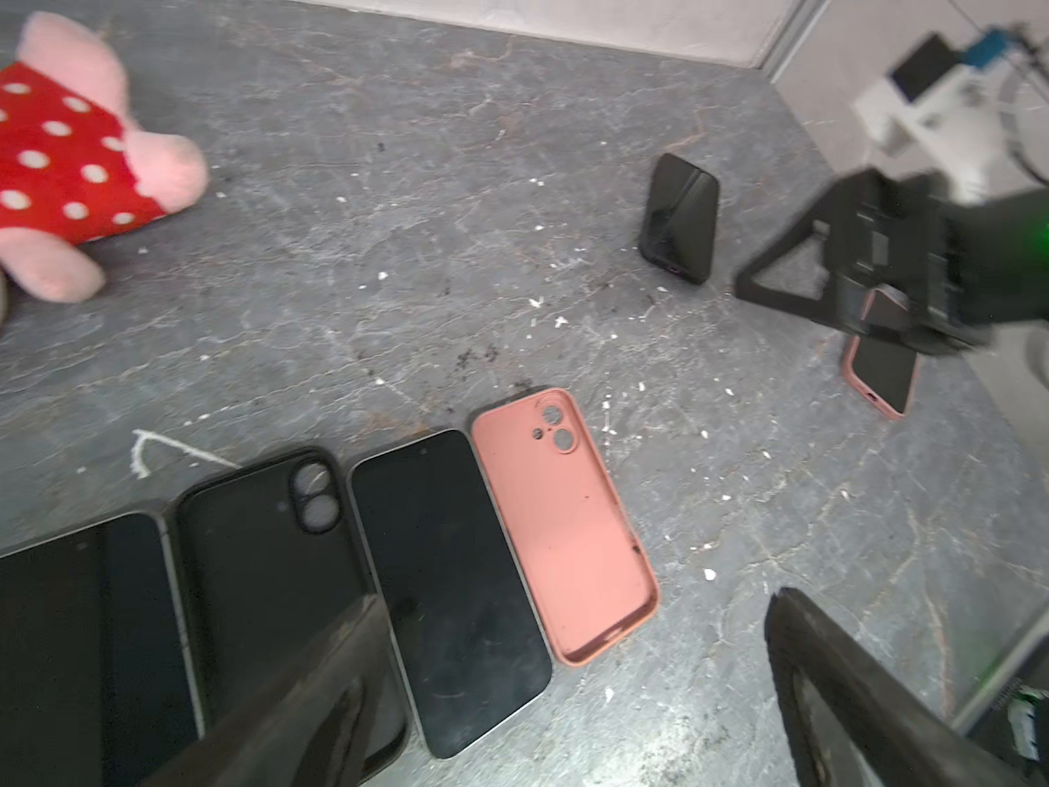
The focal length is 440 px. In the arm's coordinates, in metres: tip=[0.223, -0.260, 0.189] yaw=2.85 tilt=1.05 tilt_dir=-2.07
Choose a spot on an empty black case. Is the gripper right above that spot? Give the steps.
Empty black case: pixel (271, 559)
Where the gripper would land: (471, 646)
Gap right in the picture ≈ -0.105 m
Gap up in the picture ≈ 0.035 m
Picture right, in the arm's axes = (cos(yaw), sin(yaw)) = (cos(2.85), sin(2.85)) = (-0.958, 0.287)
Picture up, in the arm's axes = (-sin(yaw), cos(yaw)) = (-0.287, -0.958)
Move = gap right × picture right + gap up × picture up = -0.105 × (-0.958, 0.287) + 0.035 × (-0.287, -0.958) = (0.091, -0.064) m
Target = tip + move = (0.223, -0.260) + (0.091, -0.064) = (0.314, -0.324) m
Length of the move = √(0.091² + (-0.064)²) = 0.111 m
Lined up (within 0.02 m)? 0.111 ≥ 0.02, so no
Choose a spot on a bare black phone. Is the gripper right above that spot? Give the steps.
Bare black phone: pixel (446, 585)
Where the gripper would land: (471, 646)
Gap right in the picture ≈ -0.018 m
Gap up in the picture ≈ 0.027 m
Picture right, in the arm's axes = (cos(yaw), sin(yaw)) = (cos(2.85), sin(2.85)) = (-0.958, 0.287)
Picture up, in the arm's axes = (-sin(yaw), cos(yaw)) = (-0.287, -0.958)
Move = gap right × picture right + gap up × picture up = -0.018 × (-0.958, 0.287) + 0.027 × (-0.287, -0.958) = (0.009, -0.031) m
Target = tip + move = (0.223, -0.260) + (0.009, -0.031) = (0.232, -0.291) m
Length of the move = √(0.009² + (-0.031)²) = 0.032 m
Lined up (within 0.02 m)? 0.032 ≥ 0.02, so no
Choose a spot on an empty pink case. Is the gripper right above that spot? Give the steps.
Empty pink case: pixel (562, 525)
Where the gripper would land: (471, 646)
Gap right in the picture ≈ 0.049 m
Gap up in the picture ≈ 0.063 m
Picture right, in the arm's axes = (cos(yaw), sin(yaw)) = (cos(2.85), sin(2.85)) = (-0.958, 0.287)
Picture up, in the arm's axes = (-sin(yaw), cos(yaw)) = (-0.287, -0.958)
Move = gap right × picture right + gap up × picture up = 0.049 × (-0.958, 0.287) + 0.063 × (-0.287, -0.958) = (-0.065, -0.046) m
Target = tip + move = (0.223, -0.260) + (-0.065, -0.046) = (0.158, -0.306) m
Length of the move = √((-0.065)² + (-0.046)²) = 0.080 m
Lined up (within 0.02 m)? 0.080 ≥ 0.02, so no
